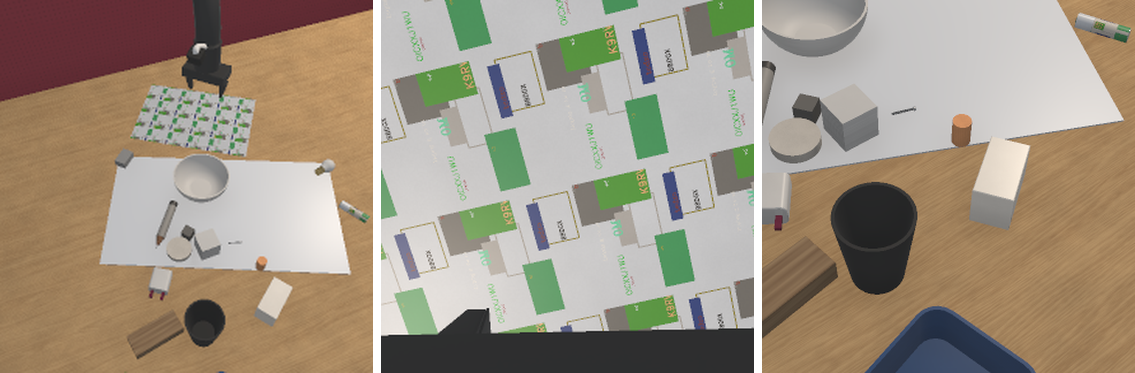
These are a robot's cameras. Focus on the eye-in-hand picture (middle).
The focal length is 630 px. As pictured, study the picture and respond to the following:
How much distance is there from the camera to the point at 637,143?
236 mm

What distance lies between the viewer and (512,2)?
0.738 feet

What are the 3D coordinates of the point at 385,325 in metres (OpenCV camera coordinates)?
(-0.075, 0.057, 0.260)

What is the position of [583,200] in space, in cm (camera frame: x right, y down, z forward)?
(0.6, 0.5, 24.2)

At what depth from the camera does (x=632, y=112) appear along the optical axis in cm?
23.3

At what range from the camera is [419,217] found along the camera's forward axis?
247mm

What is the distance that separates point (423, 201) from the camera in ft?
0.805

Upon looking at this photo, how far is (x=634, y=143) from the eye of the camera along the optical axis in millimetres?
236

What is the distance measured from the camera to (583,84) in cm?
23.1

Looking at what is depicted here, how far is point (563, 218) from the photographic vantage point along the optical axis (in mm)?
245

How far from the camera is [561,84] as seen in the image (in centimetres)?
23.2
